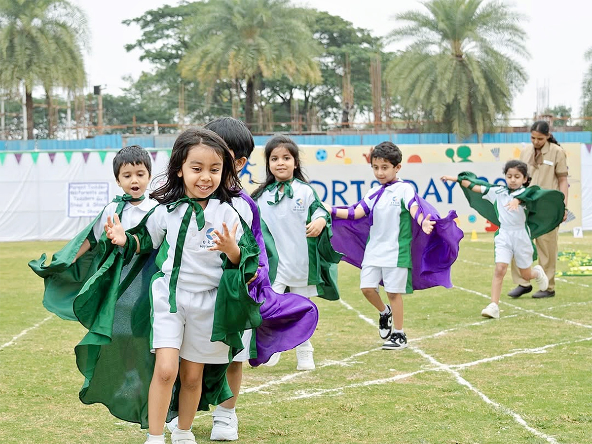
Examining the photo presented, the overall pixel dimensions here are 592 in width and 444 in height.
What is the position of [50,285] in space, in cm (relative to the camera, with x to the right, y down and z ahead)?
(-143, 37, 538)

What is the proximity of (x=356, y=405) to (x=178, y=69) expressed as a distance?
119 feet

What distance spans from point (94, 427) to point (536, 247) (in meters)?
6.74

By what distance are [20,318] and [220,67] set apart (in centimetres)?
2828

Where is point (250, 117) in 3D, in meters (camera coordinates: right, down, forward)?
(-1.85, -4.24, 37.41)

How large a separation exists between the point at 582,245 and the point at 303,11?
69.9 ft

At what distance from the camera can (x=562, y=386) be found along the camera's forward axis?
5812 mm

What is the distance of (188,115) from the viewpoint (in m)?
59.9

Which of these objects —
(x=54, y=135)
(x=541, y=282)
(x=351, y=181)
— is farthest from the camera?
(x=54, y=135)

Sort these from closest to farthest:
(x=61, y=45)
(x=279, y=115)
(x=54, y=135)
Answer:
(x=61, y=45), (x=54, y=135), (x=279, y=115)

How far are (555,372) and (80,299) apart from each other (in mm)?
3483

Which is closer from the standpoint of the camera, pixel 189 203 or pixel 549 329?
pixel 189 203

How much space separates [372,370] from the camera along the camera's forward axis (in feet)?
21.5

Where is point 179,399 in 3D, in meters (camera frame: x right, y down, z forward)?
(-0.56, 0.84, 4.39)

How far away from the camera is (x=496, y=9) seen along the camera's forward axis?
1347 inches

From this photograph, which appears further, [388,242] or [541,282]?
[541,282]

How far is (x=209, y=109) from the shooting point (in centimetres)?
5703

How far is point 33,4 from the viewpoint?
3231 centimetres

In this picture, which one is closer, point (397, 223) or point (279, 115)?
point (397, 223)

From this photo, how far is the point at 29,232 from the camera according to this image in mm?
24484

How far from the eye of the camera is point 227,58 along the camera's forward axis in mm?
36406

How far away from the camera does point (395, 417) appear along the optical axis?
5109 millimetres

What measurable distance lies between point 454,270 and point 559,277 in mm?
1865
